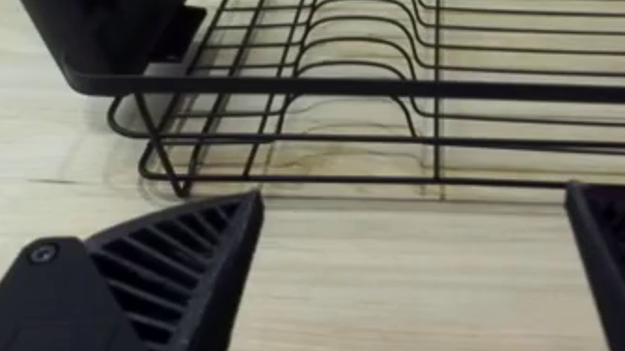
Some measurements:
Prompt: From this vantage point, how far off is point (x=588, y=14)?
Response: About 52.5 centimeters from the camera.

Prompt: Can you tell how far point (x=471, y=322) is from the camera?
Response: Point (x=471, y=322) sits about 33.2 centimeters away.

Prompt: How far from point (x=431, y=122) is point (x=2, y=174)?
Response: Just about 27.0 centimeters.

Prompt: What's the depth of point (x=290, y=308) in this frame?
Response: Roughly 35.0 centimeters from the viewpoint.

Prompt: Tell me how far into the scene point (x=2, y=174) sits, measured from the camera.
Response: Estimated at 45.0 centimeters.

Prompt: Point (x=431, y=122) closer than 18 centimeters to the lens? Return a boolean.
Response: False

